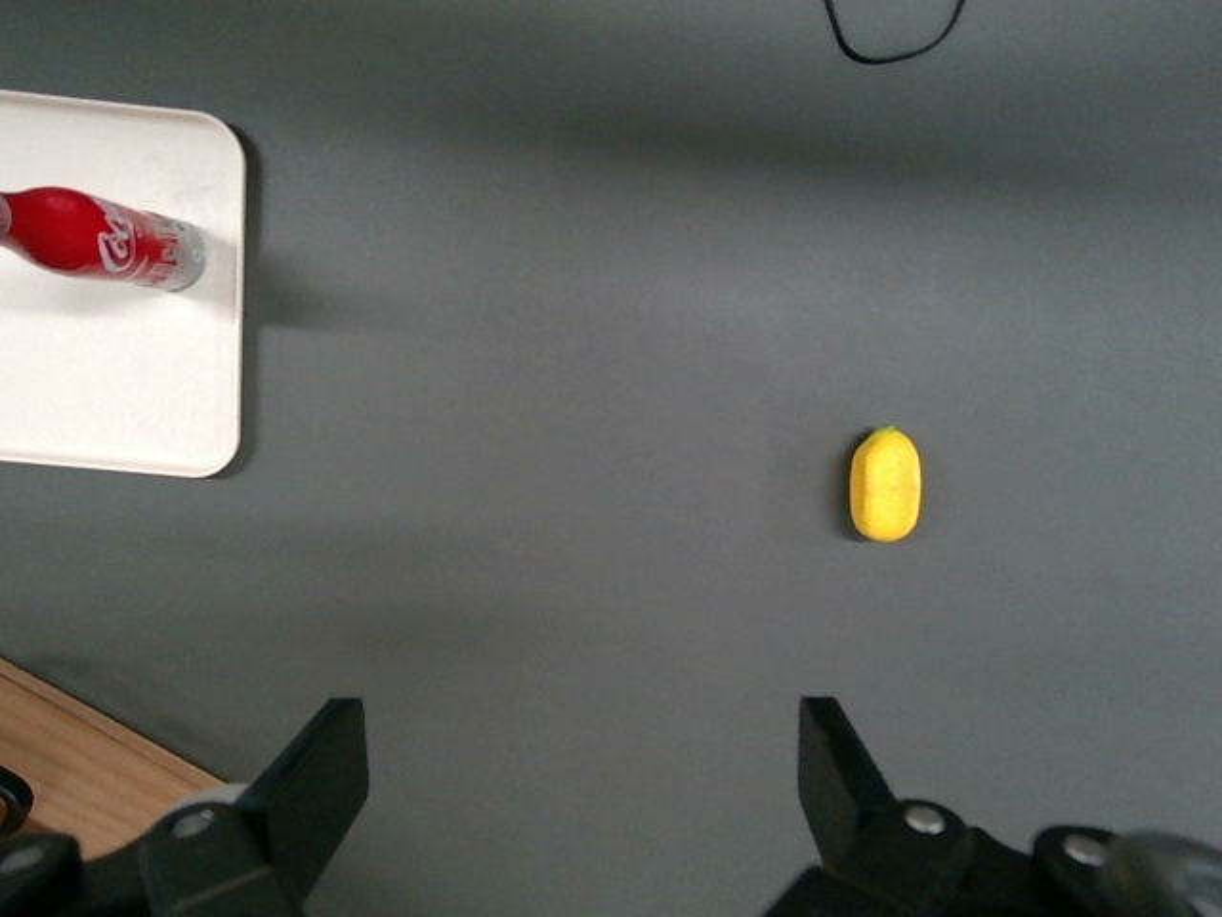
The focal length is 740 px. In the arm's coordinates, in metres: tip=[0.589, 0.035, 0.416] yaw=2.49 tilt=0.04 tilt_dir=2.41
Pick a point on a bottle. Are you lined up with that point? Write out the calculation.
Bottle: at (65, 230)
Spot straight below the gripper: (590, 457)
Offset right in the picture ~ -0.294 m
Offset up in the picture ~ 0.156 m
Picture right, in the arm's axes = (cos(yaw), sin(yaw)) = (cos(2.49), sin(2.49)) = (-0.795, 0.606)
Picture up, in the arm's axes = (-sin(yaw), cos(yaw)) = (-0.606, -0.795)
Move = offset right * picture right + offset up * picture up = -0.294 * (-0.795, 0.606) + 0.156 * (-0.606, -0.795) = (0.139, -0.302) m
Goal = tip + move = (0.589, 0.035) + (0.139, -0.302) = (0.728, -0.267) m
Length of the move = sqrt(0.139**2 + (-0.302)**2) = 0.332 m
Lined up (within 0.02 m)? 0.332 >= 0.02, so no
